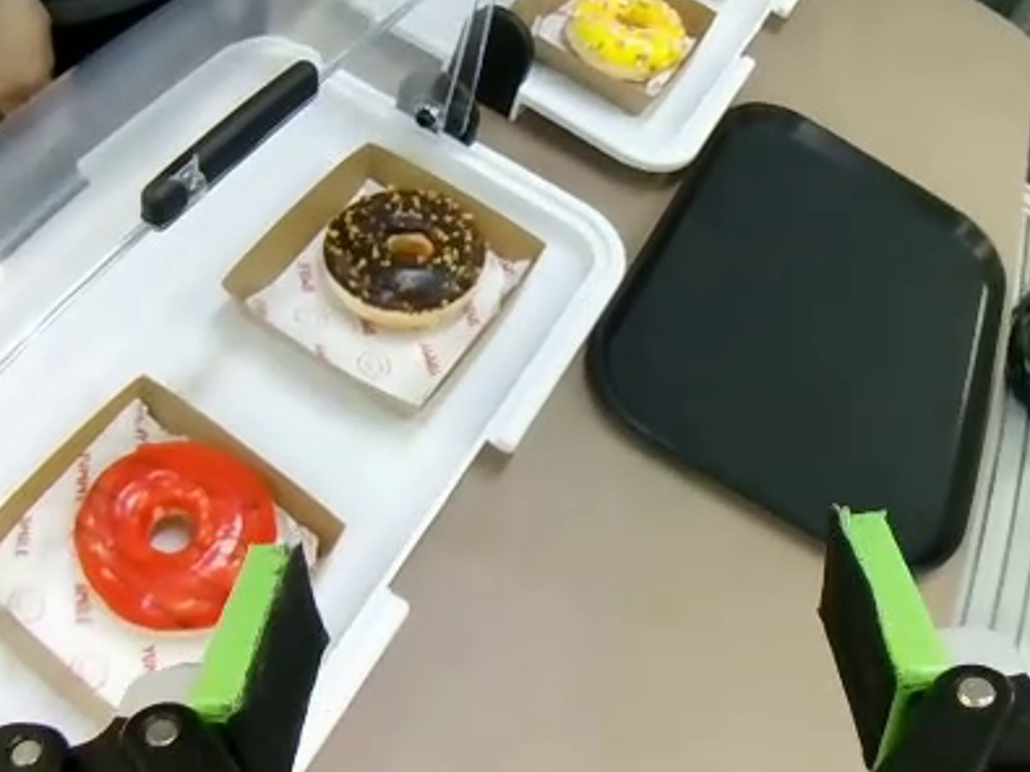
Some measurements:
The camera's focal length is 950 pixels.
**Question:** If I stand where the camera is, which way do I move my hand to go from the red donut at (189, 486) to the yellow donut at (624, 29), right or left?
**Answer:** right

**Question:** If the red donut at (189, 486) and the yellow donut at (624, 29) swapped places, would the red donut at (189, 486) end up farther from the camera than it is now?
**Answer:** yes

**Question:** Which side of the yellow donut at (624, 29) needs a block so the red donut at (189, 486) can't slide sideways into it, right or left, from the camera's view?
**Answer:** left

